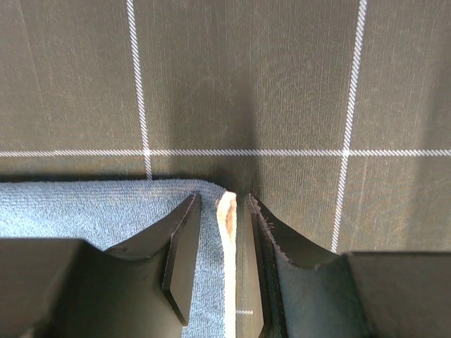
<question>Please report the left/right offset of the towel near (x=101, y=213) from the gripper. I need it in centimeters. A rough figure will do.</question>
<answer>My estimate is 7 cm to the left.</answer>
